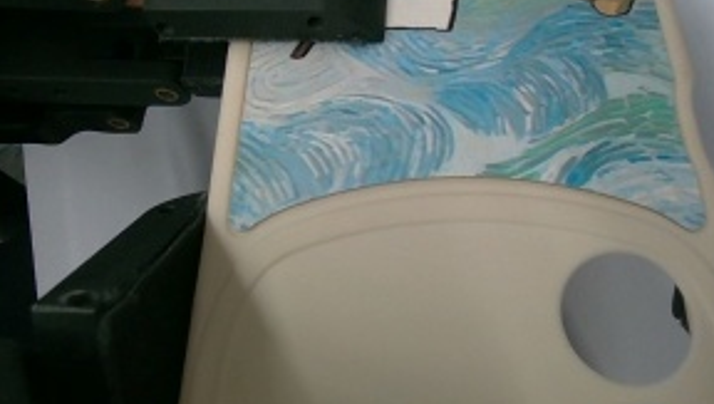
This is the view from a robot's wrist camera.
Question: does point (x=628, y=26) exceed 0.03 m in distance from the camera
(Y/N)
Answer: Y.

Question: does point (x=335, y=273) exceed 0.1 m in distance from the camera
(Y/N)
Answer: N.

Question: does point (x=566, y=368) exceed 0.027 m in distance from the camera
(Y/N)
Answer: Y.

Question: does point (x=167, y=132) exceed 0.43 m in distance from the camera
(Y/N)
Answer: N.

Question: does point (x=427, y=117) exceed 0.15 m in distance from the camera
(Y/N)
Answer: N.

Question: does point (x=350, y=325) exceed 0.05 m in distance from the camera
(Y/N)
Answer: Y.

